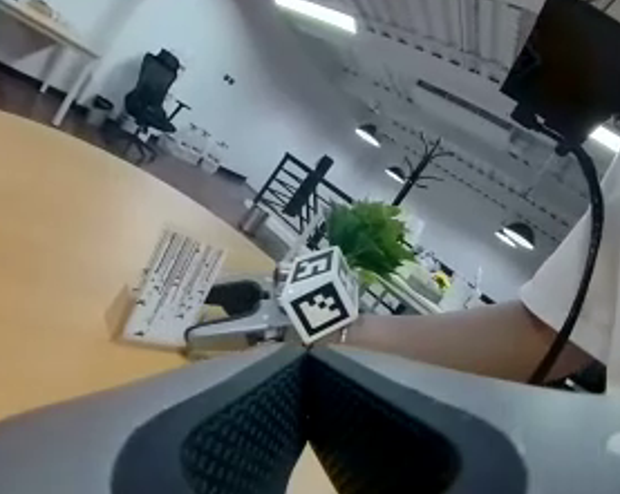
Range to the spot at pixel (48,14) in m? Tell me briefly.
Depth: 2.28 metres.
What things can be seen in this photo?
There is a table, a white speckled block, a cube with black and white markers, a gripper, a person's arm, a green plant, an office chair and ceiling lamps.
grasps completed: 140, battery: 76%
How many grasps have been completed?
140 grasps have been completed.
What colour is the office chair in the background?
Black
what depth is the spot at pixel (153,99) at
Give it in m. Tell me briefly.
About 3.31 metres.
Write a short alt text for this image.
A tilted wrist-camera view of a tabletop in an office, with gripper fingers in front and a marker cube beyond them.
Can you see whether the point @ (166,289) or the spot at pixel (101,79) is farther from the camera? Tell me briefly.
I'd go with the spot at pixel (101,79).
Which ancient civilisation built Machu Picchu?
The Inca
